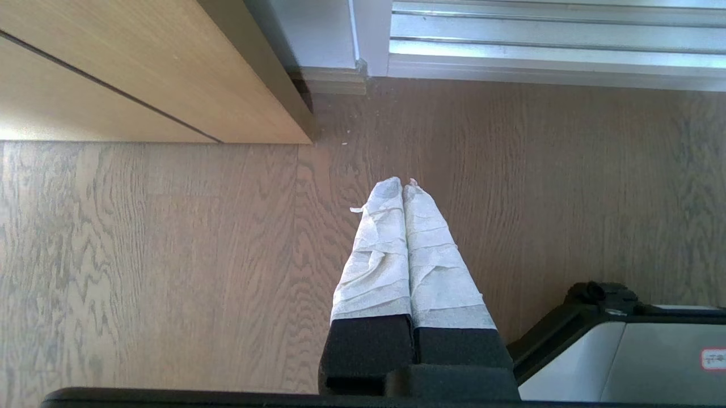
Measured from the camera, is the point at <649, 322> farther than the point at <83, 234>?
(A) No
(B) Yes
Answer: (A)
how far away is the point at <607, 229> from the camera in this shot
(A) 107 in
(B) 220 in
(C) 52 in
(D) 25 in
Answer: (D)
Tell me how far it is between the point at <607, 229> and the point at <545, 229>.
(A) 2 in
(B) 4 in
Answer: (B)
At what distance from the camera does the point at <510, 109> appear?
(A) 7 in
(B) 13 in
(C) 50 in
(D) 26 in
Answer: (D)
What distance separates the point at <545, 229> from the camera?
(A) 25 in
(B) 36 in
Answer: (A)
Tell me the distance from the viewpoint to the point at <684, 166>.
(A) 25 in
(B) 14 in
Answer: (A)
